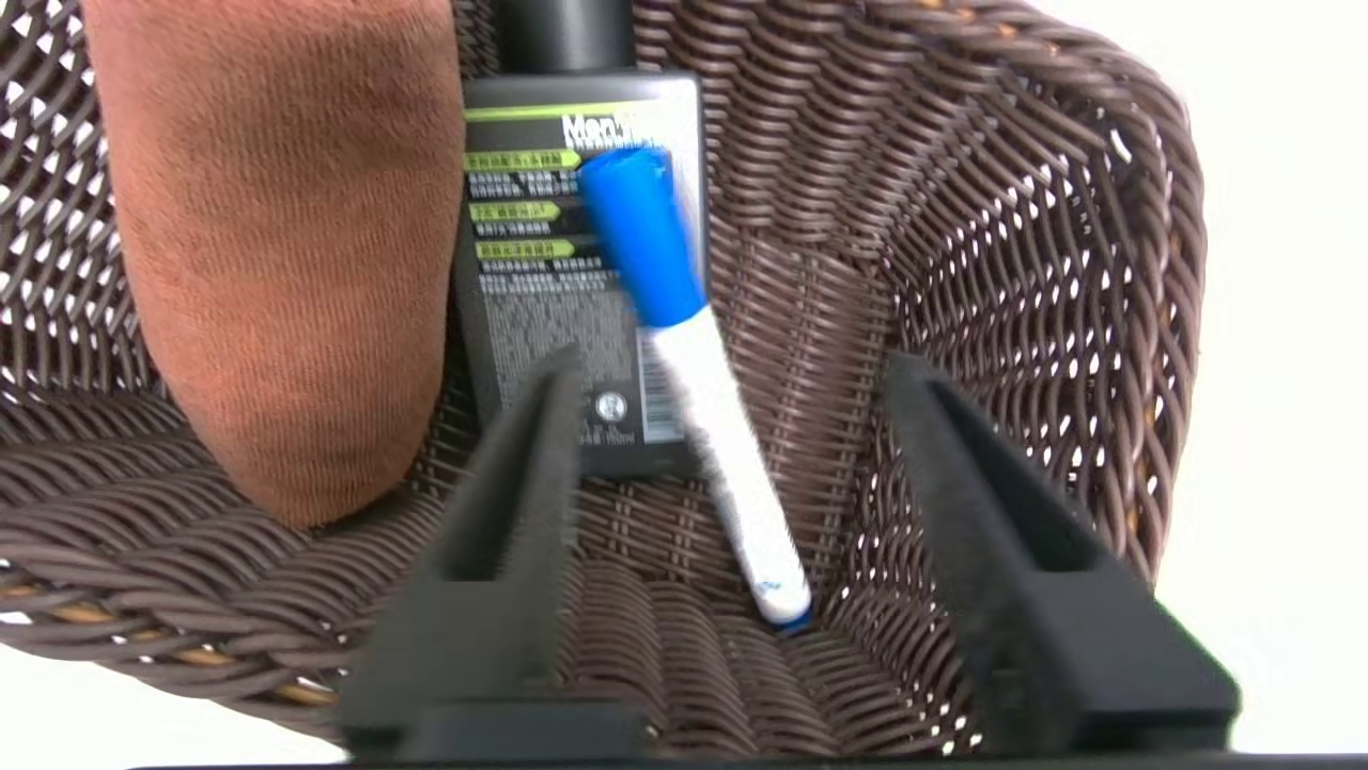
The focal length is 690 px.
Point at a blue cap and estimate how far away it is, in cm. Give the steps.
Pixel: (624, 178)
Edge pixels: (619, 150), (664, 327)
Size in the image = √((664 − 619)² + (327 − 150)²) = 183 px
Physical size ≈ 4.2 cm
Distance from the camera = focal length × physical size / size in the image = 690 × 4.2 / 183 = 15.8 cm
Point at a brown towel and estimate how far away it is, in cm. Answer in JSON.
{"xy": [282, 99], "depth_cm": 10.6}
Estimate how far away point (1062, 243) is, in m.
0.182
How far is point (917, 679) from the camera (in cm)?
17.1
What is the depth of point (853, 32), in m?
0.177
